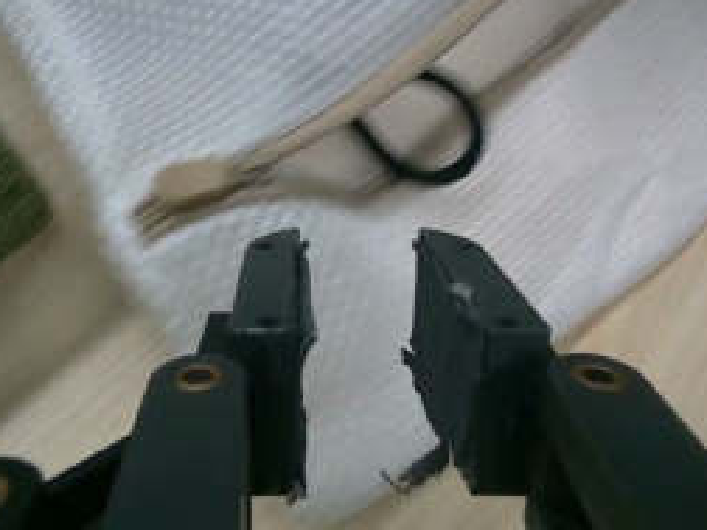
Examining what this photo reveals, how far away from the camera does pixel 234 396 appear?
6.7 cm

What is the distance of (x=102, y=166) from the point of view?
16.4 cm

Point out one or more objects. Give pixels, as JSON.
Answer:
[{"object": "small black ring", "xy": [419, 124]}]

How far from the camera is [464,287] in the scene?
8.7 centimetres

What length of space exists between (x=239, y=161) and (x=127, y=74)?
0.143 feet

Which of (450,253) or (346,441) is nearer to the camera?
(450,253)

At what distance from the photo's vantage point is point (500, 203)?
7.30 inches

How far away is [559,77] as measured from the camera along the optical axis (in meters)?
0.203

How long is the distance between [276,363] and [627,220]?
149 millimetres

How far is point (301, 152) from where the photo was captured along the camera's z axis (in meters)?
0.173

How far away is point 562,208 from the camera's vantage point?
18.8 centimetres

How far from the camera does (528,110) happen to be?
19.7 cm

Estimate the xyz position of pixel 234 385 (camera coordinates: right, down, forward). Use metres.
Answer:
(-0.014, 0.014, 0.068)

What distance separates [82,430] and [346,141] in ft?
0.347

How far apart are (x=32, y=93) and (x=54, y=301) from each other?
7.5 centimetres

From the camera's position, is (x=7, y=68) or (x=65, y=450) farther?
(x=7, y=68)

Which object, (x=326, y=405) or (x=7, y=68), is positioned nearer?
(x=326, y=405)

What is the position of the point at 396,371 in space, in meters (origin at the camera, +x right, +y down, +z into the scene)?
(0.010, 0.026, 0.149)
